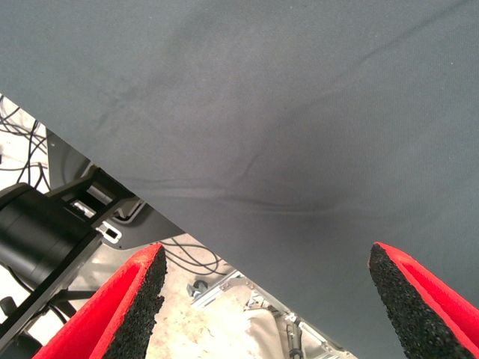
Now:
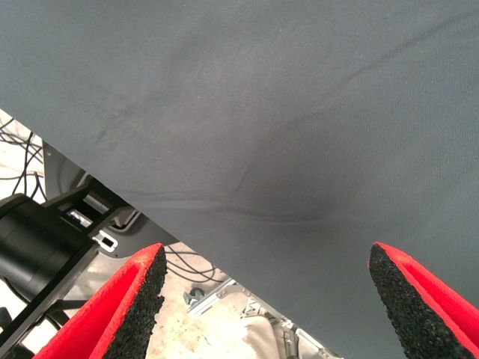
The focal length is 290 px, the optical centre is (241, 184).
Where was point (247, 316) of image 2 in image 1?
[250, 309]
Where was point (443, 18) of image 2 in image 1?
out of view
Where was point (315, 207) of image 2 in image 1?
[324, 196]
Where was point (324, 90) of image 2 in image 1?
[336, 72]
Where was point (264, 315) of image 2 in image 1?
[267, 308]
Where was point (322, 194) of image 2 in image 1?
[331, 182]
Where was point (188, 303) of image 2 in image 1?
[191, 295]
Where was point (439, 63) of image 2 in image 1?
[461, 43]
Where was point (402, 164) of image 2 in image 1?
[416, 152]
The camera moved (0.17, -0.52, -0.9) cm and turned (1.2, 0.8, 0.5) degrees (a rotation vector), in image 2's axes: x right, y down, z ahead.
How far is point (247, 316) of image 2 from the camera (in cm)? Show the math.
Same point in image 1: (250, 309)
Lens distortion: small
Corrected for the turn = (250, 309) rotated by (-1.2, -0.8, -0.5) degrees = (247, 316)
Disparity in x = 247 − 247 = 0 px, too small to triangulate
Depth ≈ 141.2 cm
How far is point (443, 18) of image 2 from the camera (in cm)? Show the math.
Same point in image 1: out of view, so can't triangulate
Depth ≈ 19.2 cm
